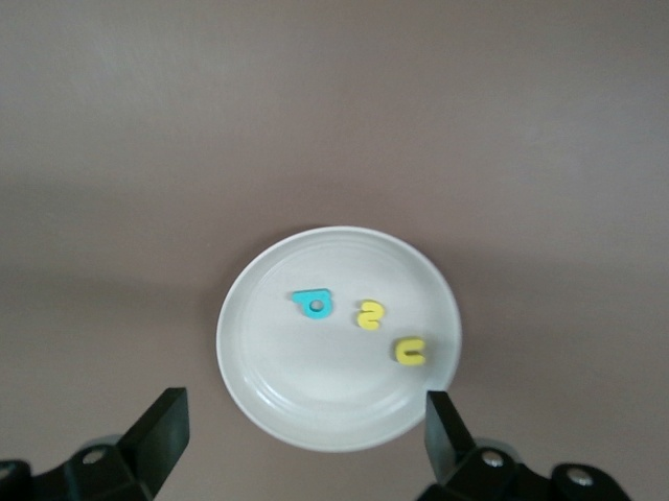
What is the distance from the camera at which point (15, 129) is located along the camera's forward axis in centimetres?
30.4

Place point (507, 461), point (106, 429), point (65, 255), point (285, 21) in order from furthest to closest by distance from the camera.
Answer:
1. point (106, 429)
2. point (65, 255)
3. point (285, 21)
4. point (507, 461)

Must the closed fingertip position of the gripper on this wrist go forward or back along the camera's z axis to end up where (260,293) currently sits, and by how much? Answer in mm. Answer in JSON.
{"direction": "forward", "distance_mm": 172}

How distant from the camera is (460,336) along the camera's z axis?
33.4 cm

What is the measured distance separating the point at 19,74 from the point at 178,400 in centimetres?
30.0

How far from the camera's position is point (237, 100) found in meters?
0.307

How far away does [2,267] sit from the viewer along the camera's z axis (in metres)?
0.327

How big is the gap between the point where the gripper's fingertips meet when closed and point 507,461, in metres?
0.082

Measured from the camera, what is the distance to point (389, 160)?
0.321 metres

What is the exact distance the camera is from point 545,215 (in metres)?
0.336

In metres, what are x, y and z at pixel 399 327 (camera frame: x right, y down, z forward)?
(0.054, 0.065, 0.348)

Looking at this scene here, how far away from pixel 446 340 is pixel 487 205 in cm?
11.8

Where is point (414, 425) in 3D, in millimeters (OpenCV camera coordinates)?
(68, 152, 353)

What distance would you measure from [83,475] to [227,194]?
24.7cm

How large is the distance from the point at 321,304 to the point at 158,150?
17.8cm

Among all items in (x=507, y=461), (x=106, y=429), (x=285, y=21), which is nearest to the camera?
(x=507, y=461)

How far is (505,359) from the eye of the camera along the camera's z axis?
1.197ft

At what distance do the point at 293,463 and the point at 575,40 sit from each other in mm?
434

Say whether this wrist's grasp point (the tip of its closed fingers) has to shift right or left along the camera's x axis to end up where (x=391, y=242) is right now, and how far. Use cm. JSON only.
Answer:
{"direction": "right", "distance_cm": 5.3}

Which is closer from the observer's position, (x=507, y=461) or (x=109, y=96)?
(x=507, y=461)

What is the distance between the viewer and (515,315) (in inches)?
14.00

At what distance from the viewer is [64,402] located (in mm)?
357

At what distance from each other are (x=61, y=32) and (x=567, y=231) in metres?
0.422

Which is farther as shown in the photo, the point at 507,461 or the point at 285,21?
the point at 285,21

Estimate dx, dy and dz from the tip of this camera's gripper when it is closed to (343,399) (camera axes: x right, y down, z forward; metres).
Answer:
(0.016, 0.073, 0.200)

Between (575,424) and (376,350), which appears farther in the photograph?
(575,424)

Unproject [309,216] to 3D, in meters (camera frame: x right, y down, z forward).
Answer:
(-0.022, -0.029, 0.329)
